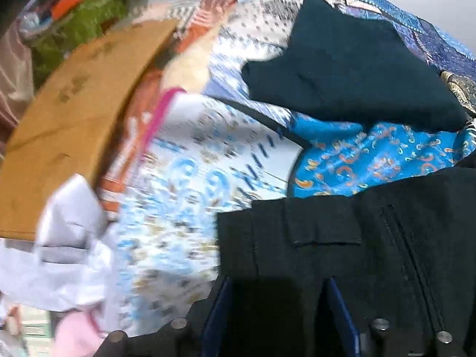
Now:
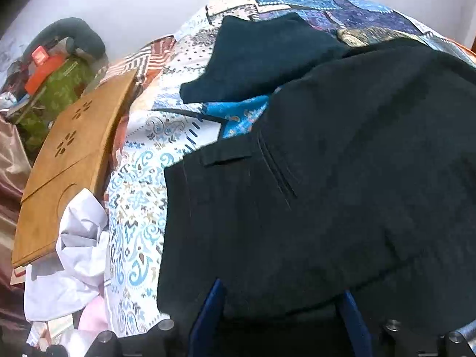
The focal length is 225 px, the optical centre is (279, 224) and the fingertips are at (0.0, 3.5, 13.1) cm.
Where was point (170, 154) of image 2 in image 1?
[223, 175]
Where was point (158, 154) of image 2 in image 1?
[205, 171]
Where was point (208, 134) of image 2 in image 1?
[282, 158]
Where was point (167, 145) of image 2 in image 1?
[221, 160]
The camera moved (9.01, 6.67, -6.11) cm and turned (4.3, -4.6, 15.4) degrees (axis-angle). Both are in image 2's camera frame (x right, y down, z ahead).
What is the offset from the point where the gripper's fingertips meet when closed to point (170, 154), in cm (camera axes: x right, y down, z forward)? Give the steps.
Same point in image 1: (223, 175)
Lens distortion: too large to triangulate
Depth ≈ 22.7 cm
Right of the camera ≈ -12.5 cm
Down from the camera ≈ -8.1 cm
From the fingertips = (right, down, depth) - fingertips = (-12.5, -8.1, 22.7) - (0.0, 3.5, 13.1) = (-12.5, -11.6, 9.6) cm
Is that point where the fingertips would close? no
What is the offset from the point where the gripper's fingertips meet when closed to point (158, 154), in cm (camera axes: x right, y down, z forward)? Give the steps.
Same point in image 1: (205, 171)
Lens distortion: too large to triangulate
Depth ≈ 22.2 cm
Right of the camera ≈ -13.8 cm
Down from the camera ≈ -8.0 cm
From the fingertips = (right, down, depth) - fingertips = (-13.8, -8.0, 22.2) - (0.0, 3.5, 13.1) = (-13.8, -11.5, 9.1) cm
Is that point where the fingertips would close? no
